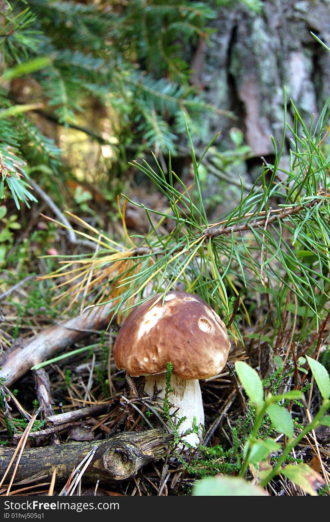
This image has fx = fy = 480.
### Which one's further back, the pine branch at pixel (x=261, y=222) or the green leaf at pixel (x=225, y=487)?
The pine branch

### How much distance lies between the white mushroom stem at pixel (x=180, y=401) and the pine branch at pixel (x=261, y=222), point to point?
Roughly 0.137 metres

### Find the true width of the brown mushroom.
Roughly 0.074 metres

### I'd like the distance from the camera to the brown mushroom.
Roughly 0.305 metres

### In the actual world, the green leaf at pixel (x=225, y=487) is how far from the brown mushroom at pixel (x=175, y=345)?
Roughly 0.113 metres

